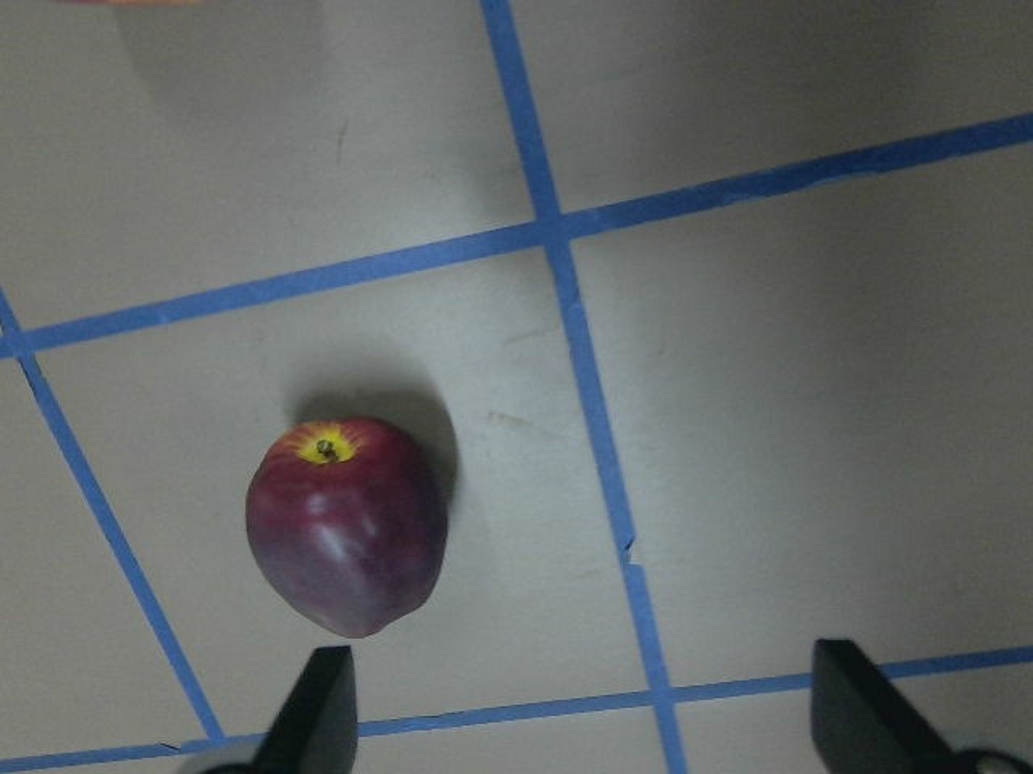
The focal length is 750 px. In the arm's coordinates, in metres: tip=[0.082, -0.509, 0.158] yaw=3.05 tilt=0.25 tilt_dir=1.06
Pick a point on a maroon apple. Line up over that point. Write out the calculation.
Maroon apple: pixel (344, 524)
Going straight down, the gripper lands at: (592, 398)
Error right in the image ≈ -0.089 m
Error up in the image ≈ -0.028 m
Image right, in the arm's axes = (cos(yaw), sin(yaw)) = (cos(3.05), sin(3.05)) = (-0.996, 0.091)
Image up, in the arm's axes = (-sin(yaw), cos(yaw)) = (-0.091, -0.996)
Move = error right × image right + error up × image up = -0.089 × (-0.996, 0.091) + (-0.028) × (-0.091, -0.996) = (0.091, 0.020) m
Goal = tip + move = (0.082, -0.509) + (0.091, 0.020) = (0.173, -0.489) m
Length of the move = √(0.091² + 0.020²) = 0.093 m
Lined up before moving (within 0.02 m)? 0.093 ≥ 0.02, so no
